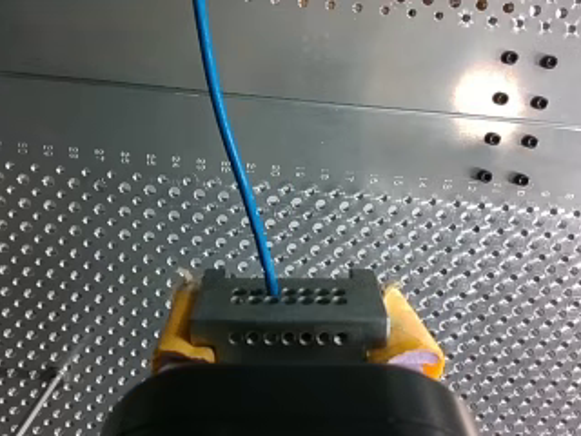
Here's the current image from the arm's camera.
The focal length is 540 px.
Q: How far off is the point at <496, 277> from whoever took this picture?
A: 0.469 m.
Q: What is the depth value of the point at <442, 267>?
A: 0.466 m.
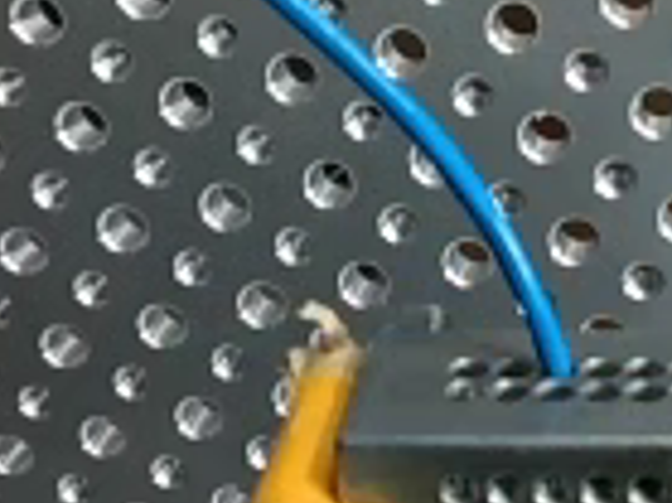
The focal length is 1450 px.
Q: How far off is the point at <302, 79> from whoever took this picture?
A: 0.255 m.
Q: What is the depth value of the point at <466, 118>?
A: 0.246 m.
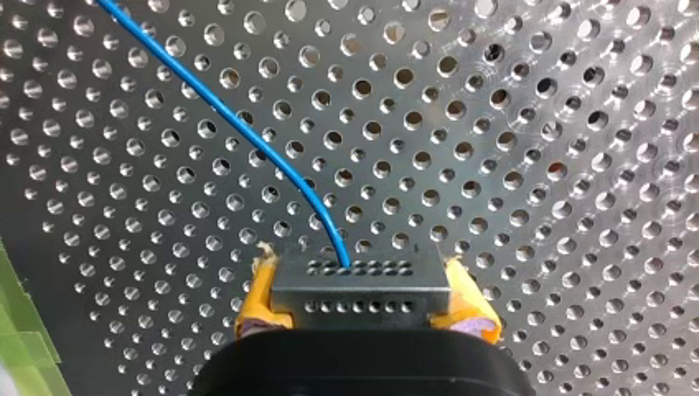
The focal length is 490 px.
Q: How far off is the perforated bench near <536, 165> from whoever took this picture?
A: 0.234 m.
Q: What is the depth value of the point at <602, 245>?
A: 0.246 m.
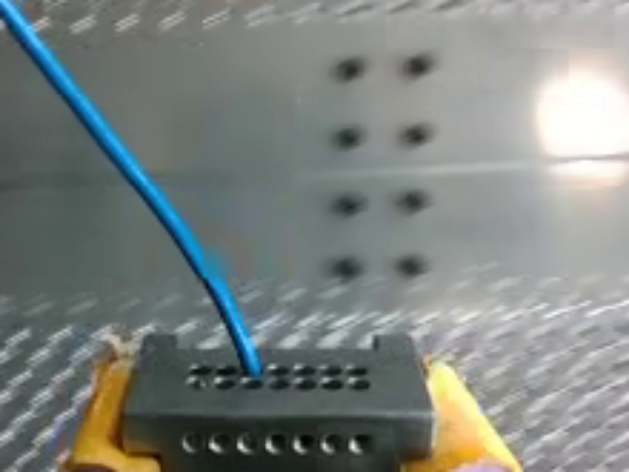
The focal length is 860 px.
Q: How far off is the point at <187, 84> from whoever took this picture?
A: 0.387 m.
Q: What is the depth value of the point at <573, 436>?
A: 0.424 m.
